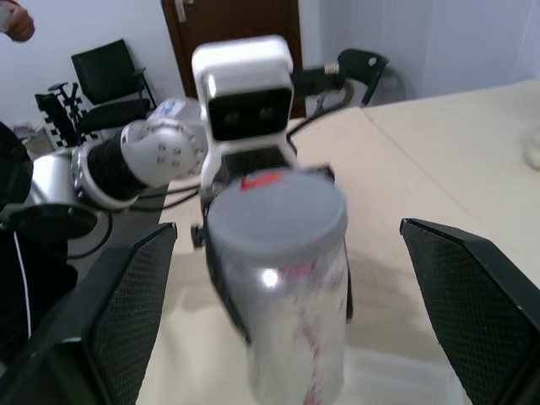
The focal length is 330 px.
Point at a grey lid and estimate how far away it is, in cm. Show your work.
Pixel: (280, 223)
Edge pixels: (207, 218), (346, 218)
Size in the image = 346 - 207 = 139 px
Actual size ≈ 4.6 cm
Depth = focal length × actual size / size in the image = 330 × 4.6 / 139 = 10.9 cm
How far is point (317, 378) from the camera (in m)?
0.133
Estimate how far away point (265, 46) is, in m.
0.148
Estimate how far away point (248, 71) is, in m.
0.144
